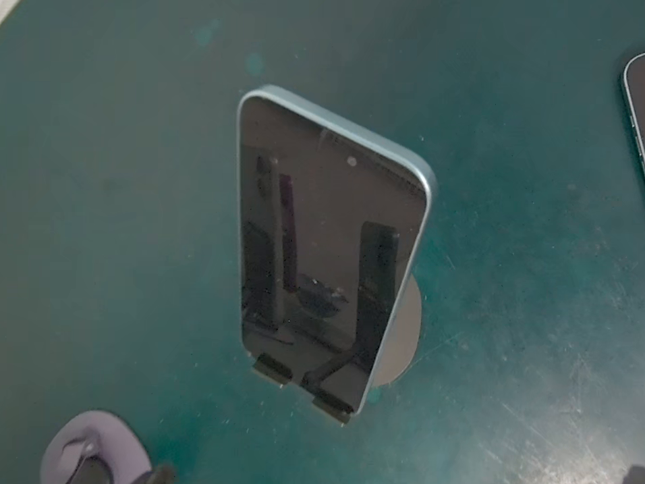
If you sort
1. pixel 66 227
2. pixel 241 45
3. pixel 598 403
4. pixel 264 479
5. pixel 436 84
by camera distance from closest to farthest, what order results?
pixel 598 403
pixel 436 84
pixel 264 479
pixel 241 45
pixel 66 227

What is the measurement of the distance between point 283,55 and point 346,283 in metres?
0.20

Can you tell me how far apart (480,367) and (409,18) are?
21.7 cm

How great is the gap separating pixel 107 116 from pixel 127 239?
89mm

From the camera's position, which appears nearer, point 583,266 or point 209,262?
point 583,266

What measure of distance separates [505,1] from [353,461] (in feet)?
0.96

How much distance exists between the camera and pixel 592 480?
0.25m

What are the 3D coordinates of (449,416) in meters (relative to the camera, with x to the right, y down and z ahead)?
(0.082, 0.102, 0.276)

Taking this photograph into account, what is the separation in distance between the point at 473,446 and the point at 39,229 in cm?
34.8

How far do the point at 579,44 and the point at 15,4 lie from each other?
1.425 ft

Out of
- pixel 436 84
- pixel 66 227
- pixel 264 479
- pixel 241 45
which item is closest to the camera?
pixel 436 84

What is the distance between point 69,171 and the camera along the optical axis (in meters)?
0.38

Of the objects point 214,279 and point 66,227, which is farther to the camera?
point 66,227

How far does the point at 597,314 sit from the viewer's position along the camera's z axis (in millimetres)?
251

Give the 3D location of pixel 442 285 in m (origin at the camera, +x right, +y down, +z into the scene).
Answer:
(0.079, 0.026, 0.282)

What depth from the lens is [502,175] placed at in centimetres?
27.2

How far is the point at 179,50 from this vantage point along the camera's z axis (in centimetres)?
35.1

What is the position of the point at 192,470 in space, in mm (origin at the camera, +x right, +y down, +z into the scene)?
(-86, 147, 331)

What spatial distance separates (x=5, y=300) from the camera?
38.7cm

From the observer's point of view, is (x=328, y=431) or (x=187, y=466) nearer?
(x=328, y=431)

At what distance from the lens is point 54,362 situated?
14.58 inches

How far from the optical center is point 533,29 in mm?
270

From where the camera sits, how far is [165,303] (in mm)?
344
